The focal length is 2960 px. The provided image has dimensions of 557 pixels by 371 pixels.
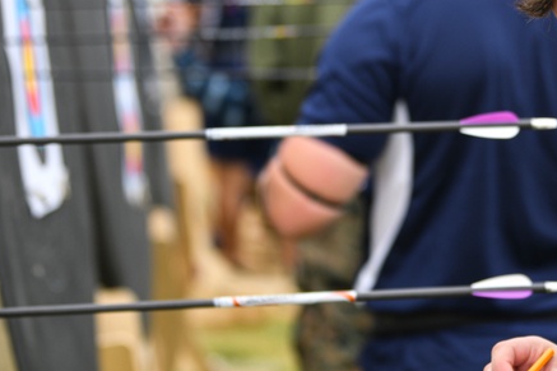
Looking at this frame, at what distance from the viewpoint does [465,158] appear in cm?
478

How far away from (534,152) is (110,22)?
350 centimetres

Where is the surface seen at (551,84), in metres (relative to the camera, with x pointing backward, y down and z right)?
(-4.77, -0.16, 0.44)

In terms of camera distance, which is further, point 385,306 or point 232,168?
point 232,168

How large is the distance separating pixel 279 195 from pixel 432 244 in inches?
14.4

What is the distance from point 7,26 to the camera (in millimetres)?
4937

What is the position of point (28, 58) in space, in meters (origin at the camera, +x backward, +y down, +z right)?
(-5.22, -0.22, -0.44)

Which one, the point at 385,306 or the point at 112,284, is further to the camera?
the point at 112,284

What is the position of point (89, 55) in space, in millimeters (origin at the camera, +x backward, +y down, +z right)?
(-7223, -316, -458)

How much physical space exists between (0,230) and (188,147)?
818 centimetres

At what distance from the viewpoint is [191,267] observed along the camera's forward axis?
11567mm

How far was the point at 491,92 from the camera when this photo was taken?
4706 millimetres

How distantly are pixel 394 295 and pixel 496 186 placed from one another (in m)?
1.65

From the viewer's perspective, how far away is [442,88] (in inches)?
185

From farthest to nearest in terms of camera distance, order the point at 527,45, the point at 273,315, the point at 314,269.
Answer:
the point at 273,315 > the point at 314,269 > the point at 527,45

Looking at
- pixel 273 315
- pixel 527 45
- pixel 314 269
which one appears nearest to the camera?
pixel 527 45

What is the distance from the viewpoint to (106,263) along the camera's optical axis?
7152mm

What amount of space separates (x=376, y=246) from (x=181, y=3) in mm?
3052

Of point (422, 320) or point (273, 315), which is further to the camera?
point (273, 315)

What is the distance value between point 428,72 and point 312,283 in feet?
8.12

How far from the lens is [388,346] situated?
4.97 metres

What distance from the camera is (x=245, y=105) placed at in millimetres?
14483

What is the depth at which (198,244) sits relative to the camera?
1186 cm
